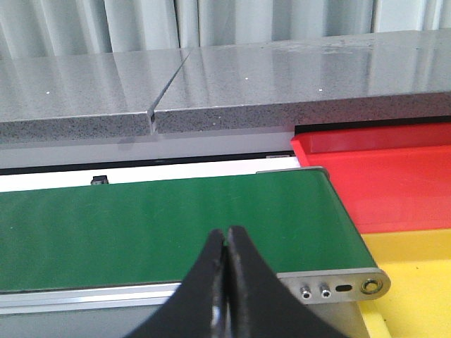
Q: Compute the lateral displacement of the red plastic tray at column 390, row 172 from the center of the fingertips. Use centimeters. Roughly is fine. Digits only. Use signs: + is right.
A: +23
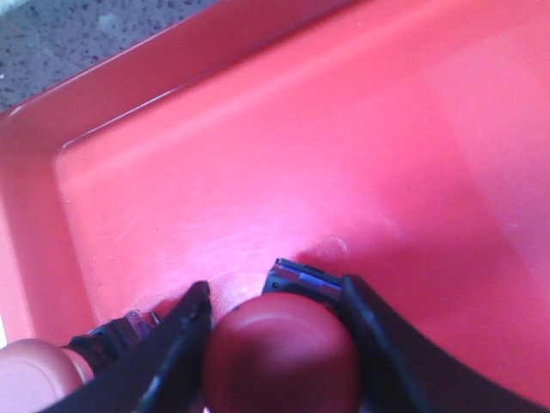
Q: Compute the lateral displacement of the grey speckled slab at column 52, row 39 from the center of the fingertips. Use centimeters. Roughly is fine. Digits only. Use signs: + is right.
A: -8
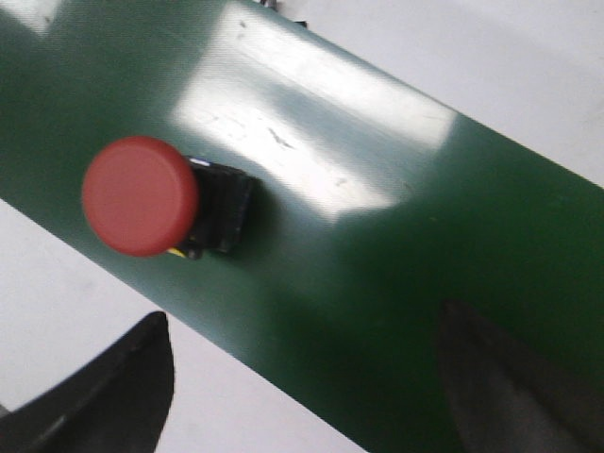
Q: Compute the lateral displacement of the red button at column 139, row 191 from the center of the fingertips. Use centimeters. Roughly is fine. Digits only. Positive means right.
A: -5
